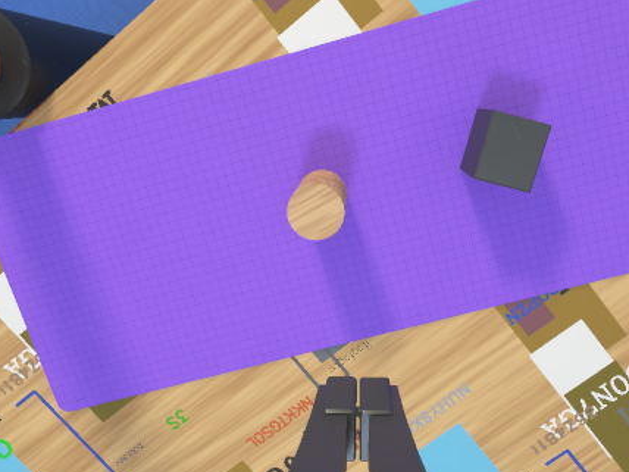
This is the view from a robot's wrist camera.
(1) How far is the block at x=504, y=149 from me, looking through this camera, in mm? Number only.
Solution: 418
(2) the depth at the cylinder at x=318, y=205, in mm? Number only.
Solution: 421
(3) At what distance from the camera does point x=310, y=212 appear, in mm? Number only.
Solution: 423
(4) what depth is point x=60, y=341 at
[mm] Number only.
Solution: 547
(5) closest to cam between point x=188, y=236 and point x=501, y=134?
Solution: point x=501, y=134
(6) depth check: point x=437, y=68 vs point x=62, y=365, which is farther
Solution: point x=62, y=365
